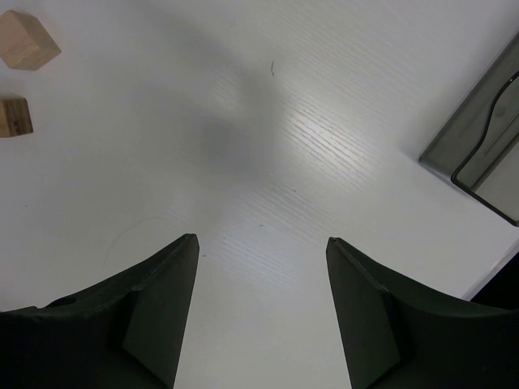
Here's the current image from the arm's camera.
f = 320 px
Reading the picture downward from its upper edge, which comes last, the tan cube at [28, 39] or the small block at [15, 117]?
The small block.
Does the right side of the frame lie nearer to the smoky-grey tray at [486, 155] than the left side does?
Yes.
